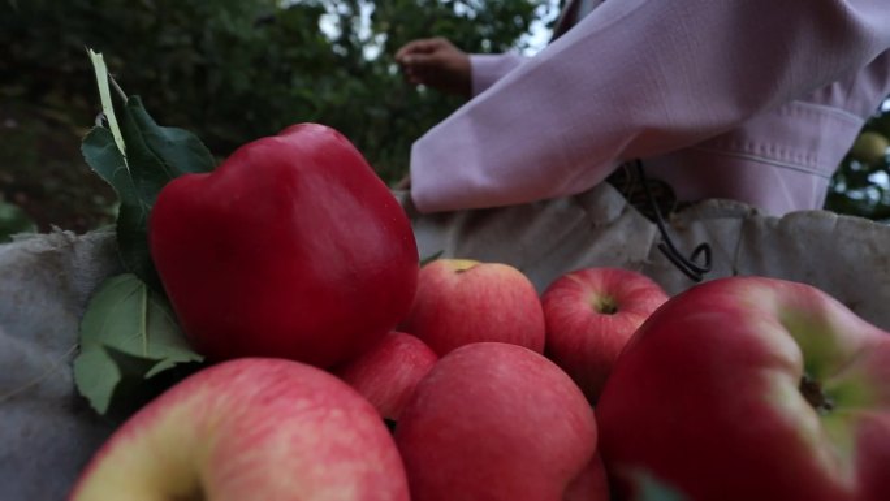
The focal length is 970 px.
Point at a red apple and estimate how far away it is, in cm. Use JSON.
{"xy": [474, 306], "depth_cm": 54.4}
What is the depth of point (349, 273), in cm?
45.3
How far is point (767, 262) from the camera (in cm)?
65.2
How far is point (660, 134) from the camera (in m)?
0.619
